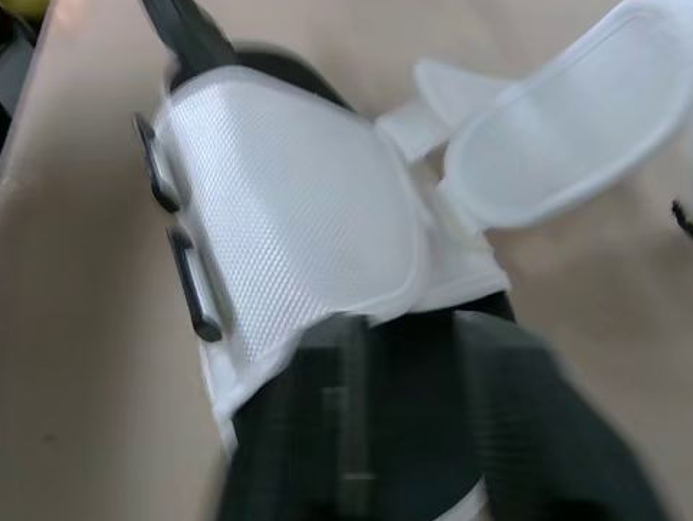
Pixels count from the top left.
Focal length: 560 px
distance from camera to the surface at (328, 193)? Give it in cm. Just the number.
14.6

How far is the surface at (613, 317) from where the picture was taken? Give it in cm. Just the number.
18.2

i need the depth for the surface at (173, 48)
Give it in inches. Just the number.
7.4

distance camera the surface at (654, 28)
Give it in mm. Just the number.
144

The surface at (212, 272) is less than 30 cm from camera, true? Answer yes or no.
Yes.

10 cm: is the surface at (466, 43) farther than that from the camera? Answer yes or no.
Yes.

